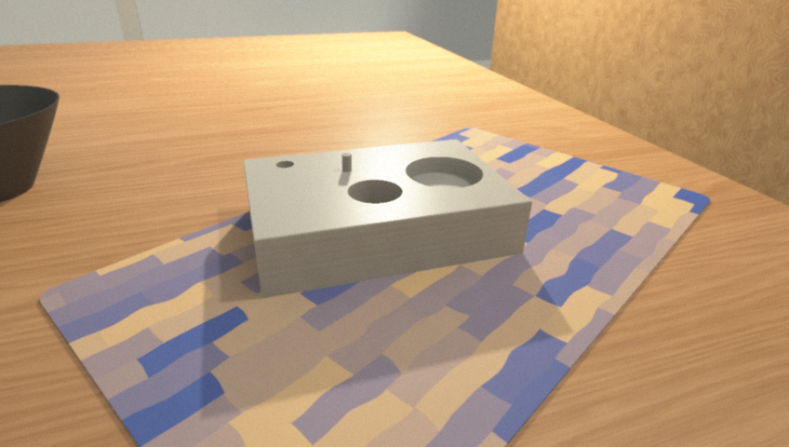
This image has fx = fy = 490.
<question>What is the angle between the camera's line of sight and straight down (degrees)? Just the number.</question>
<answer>60</answer>
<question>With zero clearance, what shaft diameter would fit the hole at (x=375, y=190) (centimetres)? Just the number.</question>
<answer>3.2</answer>
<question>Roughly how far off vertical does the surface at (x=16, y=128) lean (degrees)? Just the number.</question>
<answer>26</answer>
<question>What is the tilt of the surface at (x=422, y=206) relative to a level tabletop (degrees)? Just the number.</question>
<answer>0</answer>
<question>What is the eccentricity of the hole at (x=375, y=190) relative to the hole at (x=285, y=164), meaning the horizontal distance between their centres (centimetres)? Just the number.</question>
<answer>6.8</answer>
